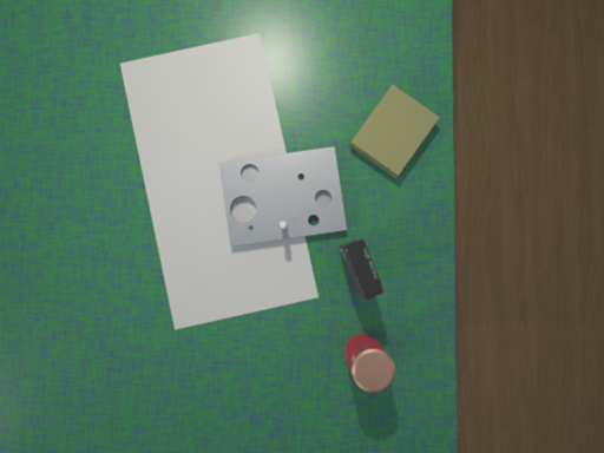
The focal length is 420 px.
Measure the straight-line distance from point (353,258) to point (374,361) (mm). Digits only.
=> 160
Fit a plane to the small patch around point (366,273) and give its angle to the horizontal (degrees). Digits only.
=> 0
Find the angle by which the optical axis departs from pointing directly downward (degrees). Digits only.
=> 3
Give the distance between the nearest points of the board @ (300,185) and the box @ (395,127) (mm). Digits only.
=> 29
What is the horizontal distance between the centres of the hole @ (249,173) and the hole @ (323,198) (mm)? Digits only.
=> 141
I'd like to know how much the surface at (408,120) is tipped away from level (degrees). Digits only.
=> 0
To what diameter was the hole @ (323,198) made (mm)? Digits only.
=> 31
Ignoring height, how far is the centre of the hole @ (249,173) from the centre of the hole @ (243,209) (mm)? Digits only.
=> 67
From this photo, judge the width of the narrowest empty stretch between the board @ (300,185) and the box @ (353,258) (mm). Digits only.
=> 22
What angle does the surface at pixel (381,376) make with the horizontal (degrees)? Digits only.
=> 0
